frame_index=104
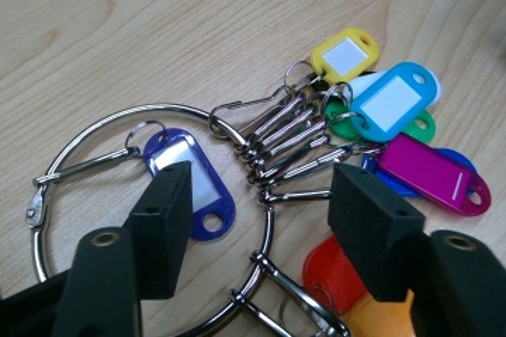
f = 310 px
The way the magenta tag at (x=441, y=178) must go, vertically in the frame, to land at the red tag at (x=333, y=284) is down.
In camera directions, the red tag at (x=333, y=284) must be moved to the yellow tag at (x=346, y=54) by 2.0 cm to the right, 8.9 cm up and 4.3 cm forward.
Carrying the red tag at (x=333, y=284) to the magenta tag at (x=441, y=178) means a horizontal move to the right in the frame.
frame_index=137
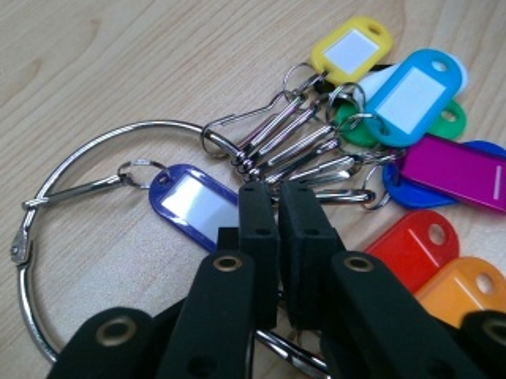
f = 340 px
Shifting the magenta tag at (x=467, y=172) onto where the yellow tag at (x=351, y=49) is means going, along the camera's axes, 3.0 cm to the left, 5.0 cm up and 2.4 cm forward.
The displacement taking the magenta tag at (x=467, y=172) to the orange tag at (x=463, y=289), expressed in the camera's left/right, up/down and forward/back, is 1.0 cm to the left, 3.4 cm down and 1.3 cm back.
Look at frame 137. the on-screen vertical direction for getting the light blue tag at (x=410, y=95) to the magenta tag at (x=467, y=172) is down
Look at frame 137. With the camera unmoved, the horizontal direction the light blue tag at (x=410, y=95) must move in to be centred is left.
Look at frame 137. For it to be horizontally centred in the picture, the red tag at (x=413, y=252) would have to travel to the left.
